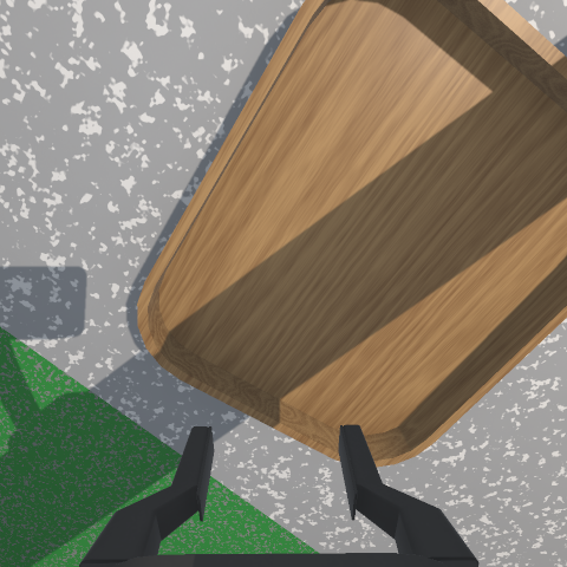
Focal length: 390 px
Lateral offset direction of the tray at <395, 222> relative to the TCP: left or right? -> Relative to the end effector, the tray at <395, 222> falls on the right.
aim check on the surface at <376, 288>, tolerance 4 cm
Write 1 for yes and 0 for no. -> 0
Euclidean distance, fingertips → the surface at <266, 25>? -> Right now, the surface at <266, 25> is 16.9 cm from the gripper tips.
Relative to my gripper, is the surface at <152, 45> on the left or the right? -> In the photo, the surface at <152, 45> is found to the left of the gripper.
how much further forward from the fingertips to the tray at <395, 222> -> Looking down the gripper's axis, the fingertips are behind the tray at <395, 222> by 9.9 cm.
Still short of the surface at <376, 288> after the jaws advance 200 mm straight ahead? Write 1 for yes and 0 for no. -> 0
